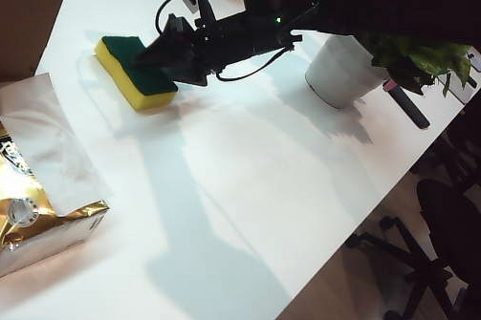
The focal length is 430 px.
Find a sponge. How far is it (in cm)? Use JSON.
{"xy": [146, 87], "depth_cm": 55.8}
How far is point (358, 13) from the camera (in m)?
0.450
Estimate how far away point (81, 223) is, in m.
0.361
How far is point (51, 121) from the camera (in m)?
0.387
